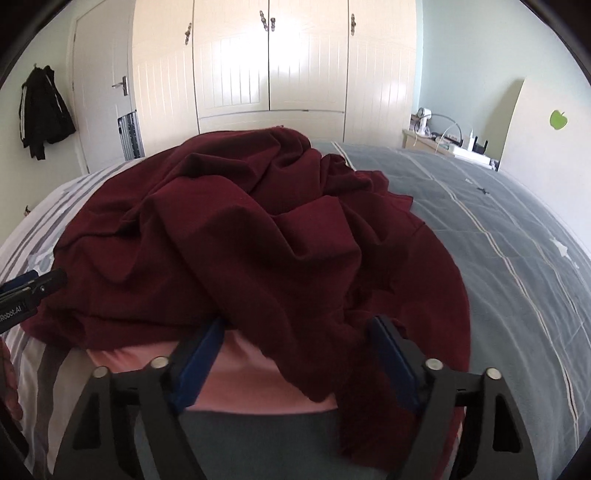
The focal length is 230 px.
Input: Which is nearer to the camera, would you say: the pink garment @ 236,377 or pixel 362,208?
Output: The pink garment @ 236,377.
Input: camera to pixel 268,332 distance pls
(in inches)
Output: 4.1 inches.
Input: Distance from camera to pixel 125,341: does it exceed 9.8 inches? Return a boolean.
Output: False
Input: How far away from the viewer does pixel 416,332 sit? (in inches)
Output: 5.3 inches.
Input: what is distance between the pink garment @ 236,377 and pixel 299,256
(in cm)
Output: 8.4 centimetres.
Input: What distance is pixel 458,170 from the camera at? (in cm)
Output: 47.8 centimetres.
